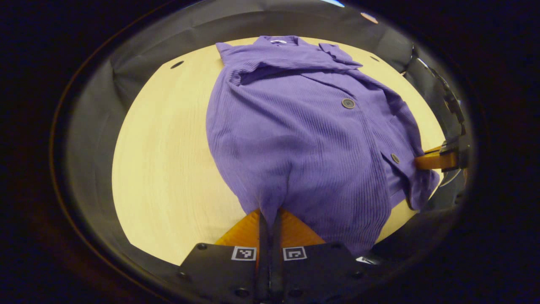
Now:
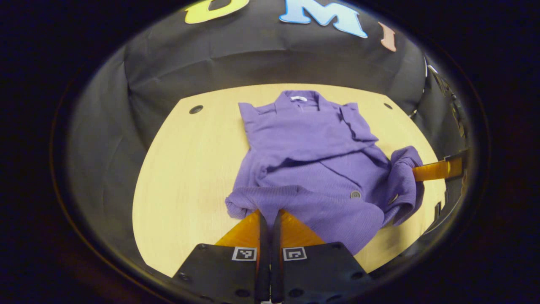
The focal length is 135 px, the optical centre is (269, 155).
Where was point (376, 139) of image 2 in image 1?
[360, 64]
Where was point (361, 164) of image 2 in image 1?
[351, 83]
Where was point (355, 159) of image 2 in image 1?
[341, 78]
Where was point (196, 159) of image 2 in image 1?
[173, 95]
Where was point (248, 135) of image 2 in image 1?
[224, 59]
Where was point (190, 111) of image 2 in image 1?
[172, 67]
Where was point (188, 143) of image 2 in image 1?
[168, 87]
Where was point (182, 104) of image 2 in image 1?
[164, 66]
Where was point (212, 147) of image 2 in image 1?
[190, 82]
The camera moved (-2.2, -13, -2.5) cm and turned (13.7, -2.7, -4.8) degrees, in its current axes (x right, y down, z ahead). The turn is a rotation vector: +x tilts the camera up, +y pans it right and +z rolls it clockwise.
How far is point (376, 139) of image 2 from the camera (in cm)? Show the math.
Same point in image 1: (360, 64)
Lens distortion: too large to triangulate
Depth ≈ 25.8 cm
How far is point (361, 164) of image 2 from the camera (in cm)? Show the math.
Same point in image 1: (351, 83)
Lens distortion: too large to triangulate
Depth ≈ 26.4 cm
